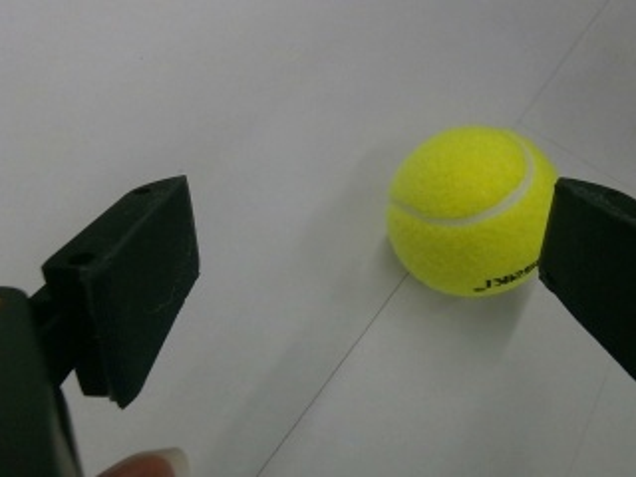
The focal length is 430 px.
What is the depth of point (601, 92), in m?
0.270
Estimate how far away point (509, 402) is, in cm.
17.0
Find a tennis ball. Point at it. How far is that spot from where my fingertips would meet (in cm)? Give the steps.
Where the fingertips would meet: at (360, 220), depth ≈ 10.8 cm
Tennis ball: at (474, 179), depth ≈ 14.4 cm
Ahead = object depth - fingertip depth = 14.4 - 10.8 = 3.6 cm
Right of the fingertips ≈ 3.9 cm
Down from the fingertips ≈ -1.5 cm
Distance = √(ahead² + right² + down²) = √(3.6² + 3.9² + (-1.5)²) = 5.5 cm
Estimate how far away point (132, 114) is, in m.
0.218
